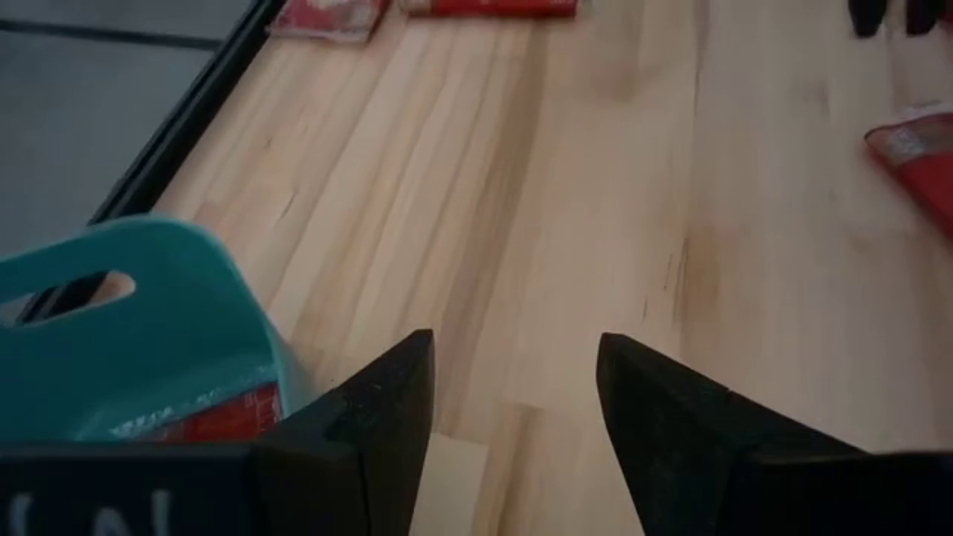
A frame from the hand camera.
How far would my fingertips travel in a straight line to get to the red packet at (912, 143)? [m] 0.346
